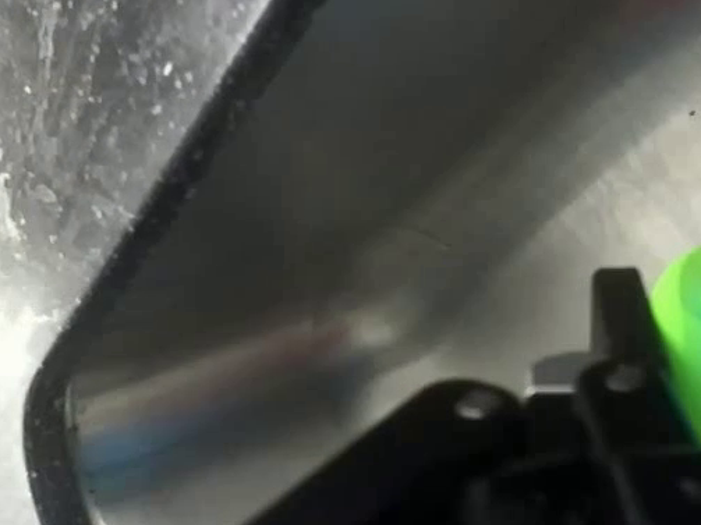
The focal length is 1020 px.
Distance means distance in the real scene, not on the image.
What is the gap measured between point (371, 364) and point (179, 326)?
3.15 inches

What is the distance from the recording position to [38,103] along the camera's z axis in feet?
0.796

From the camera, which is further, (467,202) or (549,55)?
(467,202)

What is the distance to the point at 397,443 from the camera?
11.4 centimetres

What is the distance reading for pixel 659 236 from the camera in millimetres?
280

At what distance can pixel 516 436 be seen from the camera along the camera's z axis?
0.118 meters

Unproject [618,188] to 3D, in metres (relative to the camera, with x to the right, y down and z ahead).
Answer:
(0.075, -0.021, 0.280)

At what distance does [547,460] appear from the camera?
11.8 centimetres

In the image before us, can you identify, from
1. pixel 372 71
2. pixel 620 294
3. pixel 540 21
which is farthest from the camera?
pixel 540 21

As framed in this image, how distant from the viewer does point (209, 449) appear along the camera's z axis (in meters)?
0.327

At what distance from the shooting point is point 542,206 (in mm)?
293

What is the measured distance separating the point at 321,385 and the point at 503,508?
0.230 m

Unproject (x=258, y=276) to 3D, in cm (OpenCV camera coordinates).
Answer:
(-2.4, 0.4, 28.8)

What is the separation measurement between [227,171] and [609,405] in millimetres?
116

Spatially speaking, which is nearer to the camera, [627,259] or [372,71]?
[372,71]

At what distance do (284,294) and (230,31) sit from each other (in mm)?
145

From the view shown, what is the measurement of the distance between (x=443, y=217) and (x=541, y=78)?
0.059 metres

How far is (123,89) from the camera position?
212 mm

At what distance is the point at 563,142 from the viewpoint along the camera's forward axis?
277 millimetres

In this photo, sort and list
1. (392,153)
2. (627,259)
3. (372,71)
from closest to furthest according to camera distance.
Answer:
1. (372,71)
2. (392,153)
3. (627,259)

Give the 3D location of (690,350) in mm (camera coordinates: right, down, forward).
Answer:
(47, 12, 136)

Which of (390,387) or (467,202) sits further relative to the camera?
(390,387)

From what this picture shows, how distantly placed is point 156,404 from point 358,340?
6.7 centimetres
